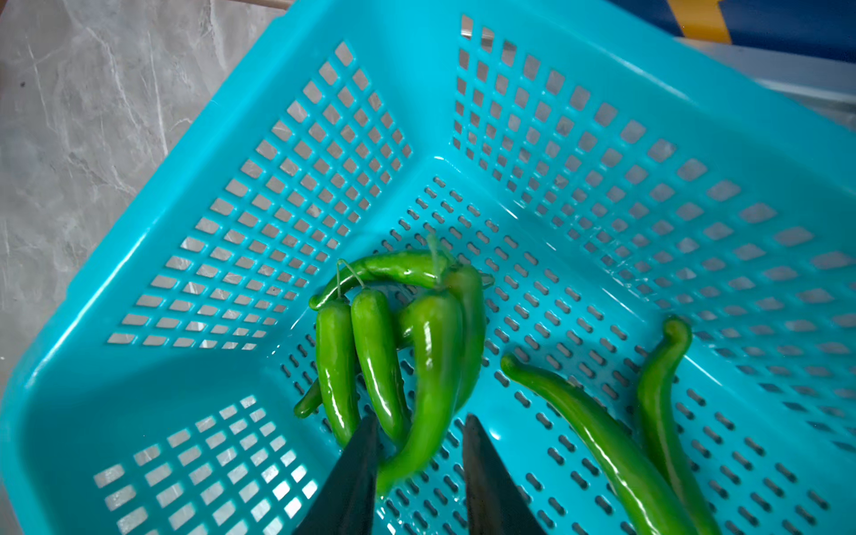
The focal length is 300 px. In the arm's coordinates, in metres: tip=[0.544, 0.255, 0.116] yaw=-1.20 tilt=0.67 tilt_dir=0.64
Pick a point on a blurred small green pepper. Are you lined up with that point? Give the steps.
Blurred small green pepper: at (435, 352)
Going straight down, the gripper lands at: (440, 401)
Offset right in the picture ≈ -0.002 m
Offset up in the picture ≈ 0.020 m
Picture right, in the arm's axes = (cos(yaw), sin(yaw)) = (cos(-1.20), sin(-1.20)) = (0.362, -0.932)
Picture up, in the arm's axes = (-sin(yaw), cos(yaw)) = (0.932, 0.362)
Move = offset right × picture right + offset up × picture up = -0.002 × (0.362, -0.932) + 0.020 × (0.932, 0.362) = (0.018, 0.009) m
New position = tip + move = (0.544, 0.255) + (0.018, 0.009) = (0.562, 0.264) m
Length of the move = √(0.018² + 0.009²) = 0.02012 m
Lined up (within 0.02 m)? 0.02012 ≥ 0.02, so no
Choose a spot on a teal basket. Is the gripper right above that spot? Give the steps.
Teal basket: at (602, 116)
Going straight down, the gripper lands at: (440, 401)
Offset right in the picture ≈ 0.066 m
Offset up in the picture ≈ 0.103 m
Picture right, in the arm's axes = (cos(yaw), sin(yaw)) = (cos(-1.20), sin(-1.20)) = (0.362, -0.932)
Picture up, in the arm's axes = (-sin(yaw), cos(yaw)) = (0.932, 0.362)
Move = offset right × picture right + offset up × picture up = 0.066 × (0.362, -0.932) + 0.103 × (0.932, 0.362) = (0.120, -0.024) m
New position = tip + move = (0.544, 0.255) + (0.120, -0.024) = (0.664, 0.231) m
Length of the move = √(0.120² + (-0.024)²) = 0.122 m
Lined up (within 0.02 m)? 0.122 ≥ 0.02, so no
